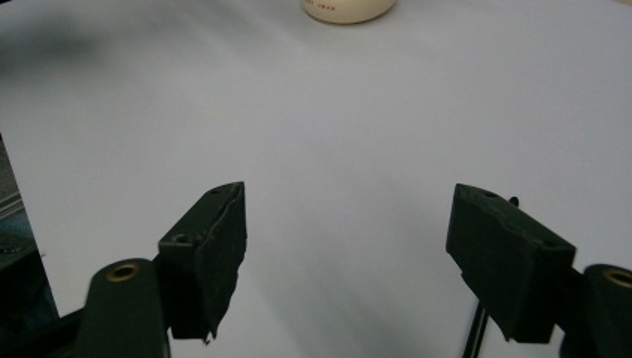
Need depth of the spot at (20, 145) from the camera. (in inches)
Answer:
10.4 inches.
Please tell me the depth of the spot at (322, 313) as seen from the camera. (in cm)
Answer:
16.4 centimetres.
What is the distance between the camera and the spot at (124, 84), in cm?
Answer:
29.8 centimetres.
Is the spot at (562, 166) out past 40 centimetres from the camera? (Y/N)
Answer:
N.
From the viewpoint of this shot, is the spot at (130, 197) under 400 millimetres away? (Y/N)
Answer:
Y.
